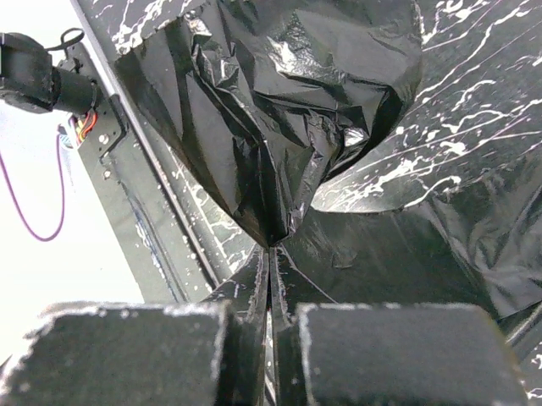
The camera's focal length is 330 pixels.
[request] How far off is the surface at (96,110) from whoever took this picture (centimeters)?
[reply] Maybe 52.1 cm.
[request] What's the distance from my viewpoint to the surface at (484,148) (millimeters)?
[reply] Depth: 302 mm.
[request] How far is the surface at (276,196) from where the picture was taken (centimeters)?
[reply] About 12.1 cm.
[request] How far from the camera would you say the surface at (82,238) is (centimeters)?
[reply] Somewhere near 55.6 cm.
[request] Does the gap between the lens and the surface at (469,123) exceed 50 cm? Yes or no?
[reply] No
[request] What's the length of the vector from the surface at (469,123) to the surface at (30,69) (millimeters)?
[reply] Looks like 513 mm.
